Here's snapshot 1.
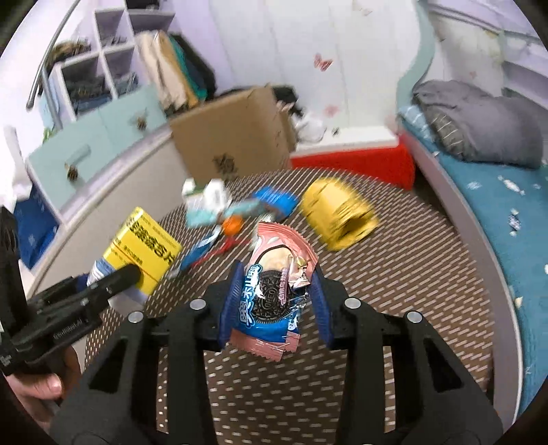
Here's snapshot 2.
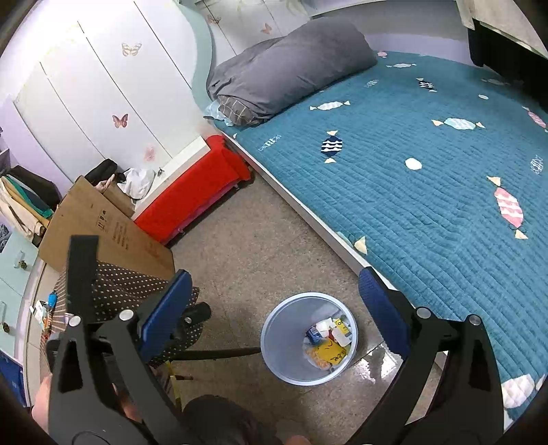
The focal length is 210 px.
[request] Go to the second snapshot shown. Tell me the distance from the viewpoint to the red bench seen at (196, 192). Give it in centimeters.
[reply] 124 cm
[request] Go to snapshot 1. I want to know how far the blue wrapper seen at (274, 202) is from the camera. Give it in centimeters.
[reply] 31 cm
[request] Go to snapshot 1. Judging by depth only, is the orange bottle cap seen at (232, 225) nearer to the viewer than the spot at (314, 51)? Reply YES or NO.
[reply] YES
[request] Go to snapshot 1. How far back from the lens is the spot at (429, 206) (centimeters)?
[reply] 24 cm
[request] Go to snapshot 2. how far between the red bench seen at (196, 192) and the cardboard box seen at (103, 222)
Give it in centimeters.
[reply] 60 cm
